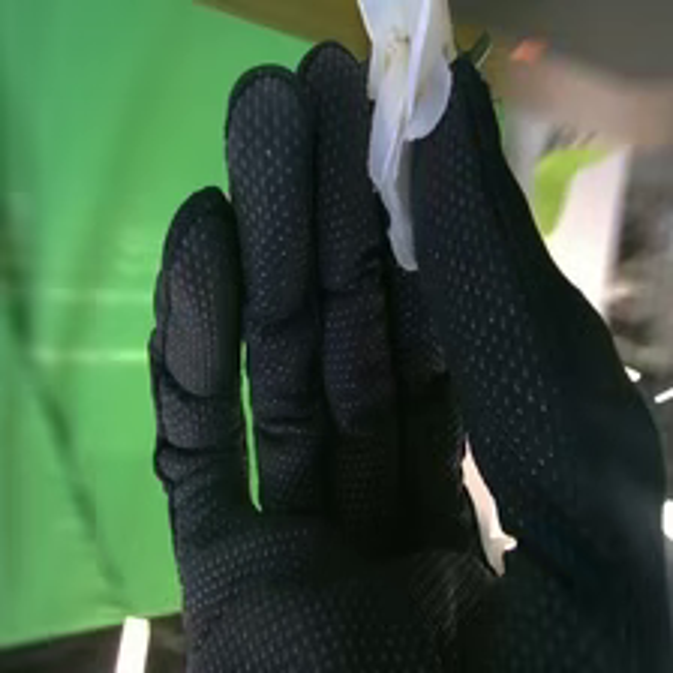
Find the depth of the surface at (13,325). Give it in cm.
97.0 centimetres
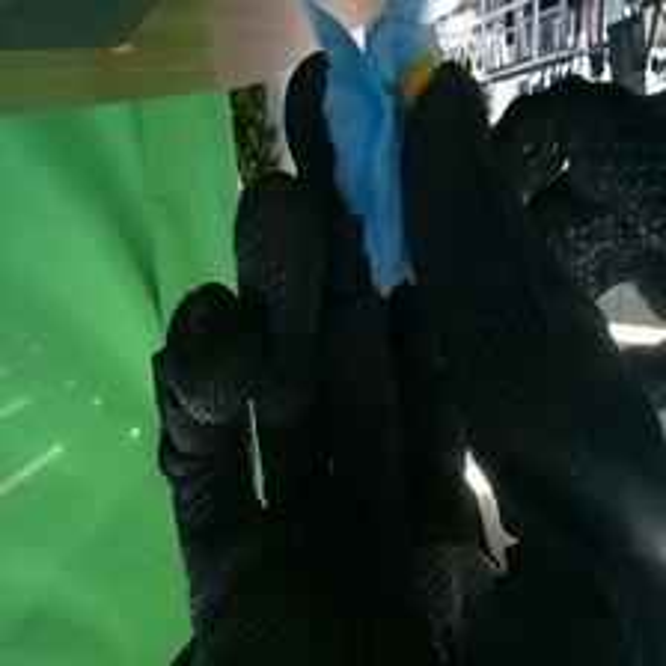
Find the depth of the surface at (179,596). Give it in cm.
126.9 centimetres
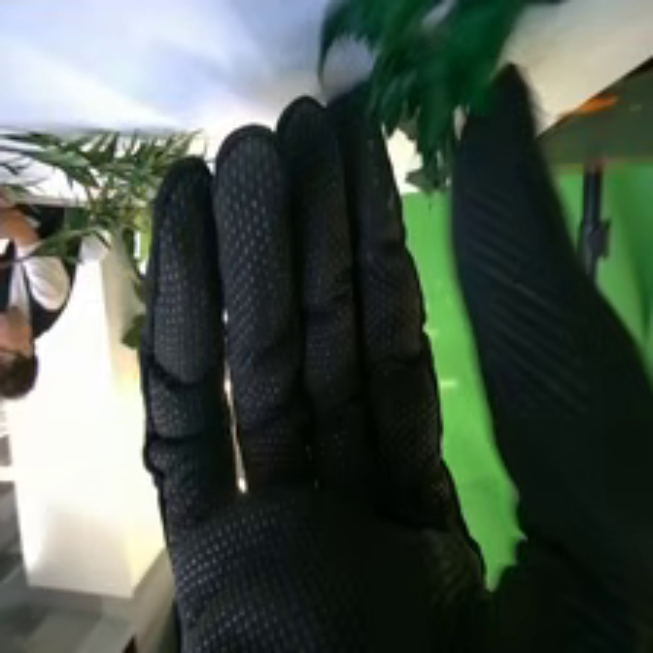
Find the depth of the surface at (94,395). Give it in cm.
278.8 centimetres
